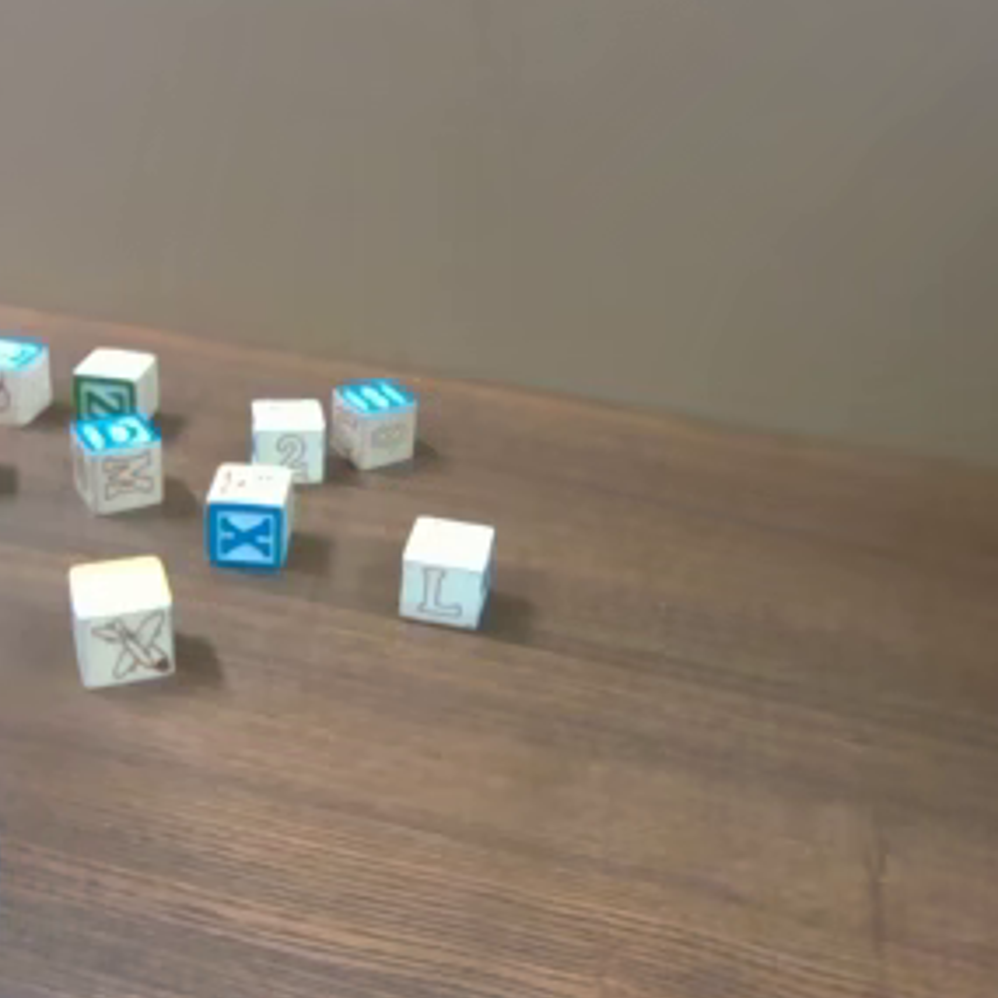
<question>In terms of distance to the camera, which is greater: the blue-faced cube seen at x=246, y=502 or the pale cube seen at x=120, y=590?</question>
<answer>The blue-faced cube</answer>
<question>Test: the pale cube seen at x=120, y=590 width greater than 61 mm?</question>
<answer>No</answer>
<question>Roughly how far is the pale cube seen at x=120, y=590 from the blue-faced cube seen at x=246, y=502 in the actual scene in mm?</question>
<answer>Roughly 74 mm</answer>
